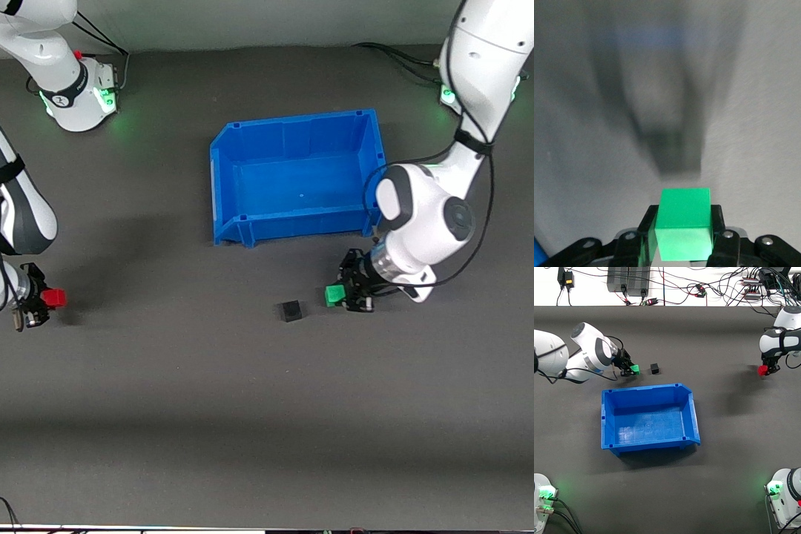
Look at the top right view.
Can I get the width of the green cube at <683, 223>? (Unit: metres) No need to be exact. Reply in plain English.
0.03m
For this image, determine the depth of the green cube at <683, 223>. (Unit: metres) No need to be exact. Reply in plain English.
It's about 0.14m away.
